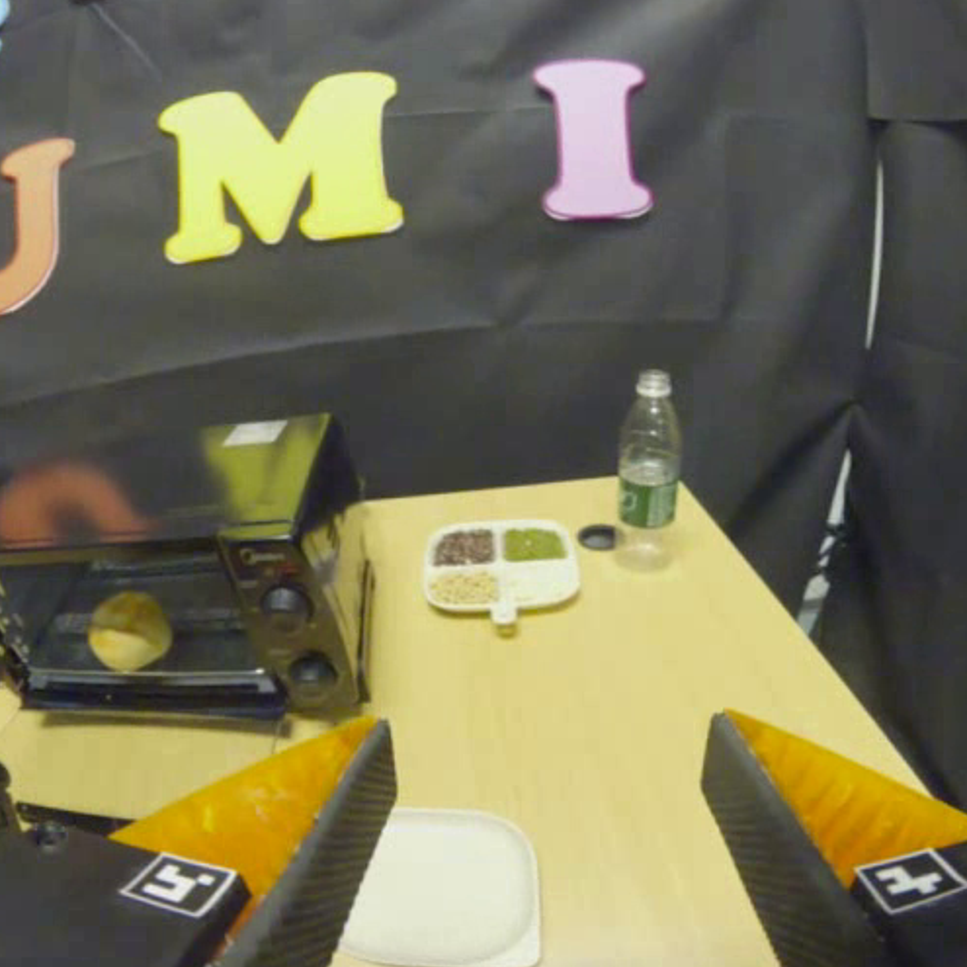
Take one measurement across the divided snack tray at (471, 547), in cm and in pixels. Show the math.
Real size ~ 15.4 cm
Opposite edges: (424, 571), (574, 561)
Apparent size = sqrt((574 - 424)**2 + (571 - 561)**2) = 150 px
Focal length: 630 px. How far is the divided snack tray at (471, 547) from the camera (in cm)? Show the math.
Depth = focal length * real size / apparent size = 630 * 15.4 / 150 = 64.7 cm
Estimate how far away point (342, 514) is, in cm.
52.4
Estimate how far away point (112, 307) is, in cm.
72.1
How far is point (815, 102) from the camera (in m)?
0.751
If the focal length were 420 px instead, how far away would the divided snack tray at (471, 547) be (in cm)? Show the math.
Depth = focal length * real size / apparent size = 420 * 15.4 / 150 = 43.1 cm
